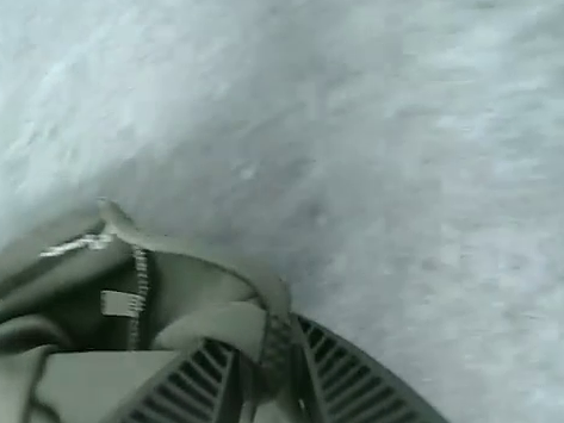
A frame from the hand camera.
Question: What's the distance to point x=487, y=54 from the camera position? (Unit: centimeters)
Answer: 24.7

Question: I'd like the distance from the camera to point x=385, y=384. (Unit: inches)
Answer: 4.0

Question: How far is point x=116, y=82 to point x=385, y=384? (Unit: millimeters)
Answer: 225

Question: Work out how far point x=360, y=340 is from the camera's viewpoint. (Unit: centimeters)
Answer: 25.1

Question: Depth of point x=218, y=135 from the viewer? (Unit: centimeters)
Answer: 26.7

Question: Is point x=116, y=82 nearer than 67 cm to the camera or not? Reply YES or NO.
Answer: YES

